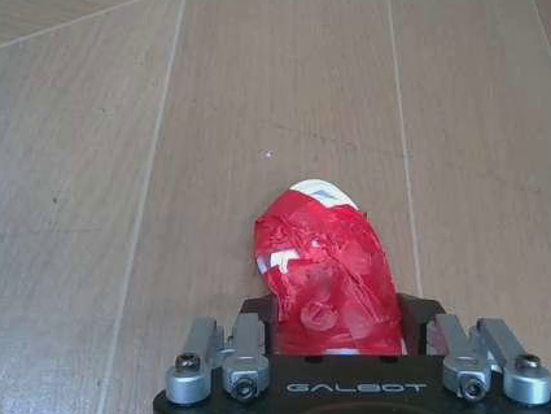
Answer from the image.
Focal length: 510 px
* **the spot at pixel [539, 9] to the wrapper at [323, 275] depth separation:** 21 cm.
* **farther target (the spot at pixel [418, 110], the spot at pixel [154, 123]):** The spot at pixel [418, 110].
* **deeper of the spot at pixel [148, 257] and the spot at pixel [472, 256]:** The spot at pixel [472, 256].
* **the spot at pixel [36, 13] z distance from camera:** 28 cm.
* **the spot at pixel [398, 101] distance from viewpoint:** 32 cm.
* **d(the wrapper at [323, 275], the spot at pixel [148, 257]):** 8 cm.
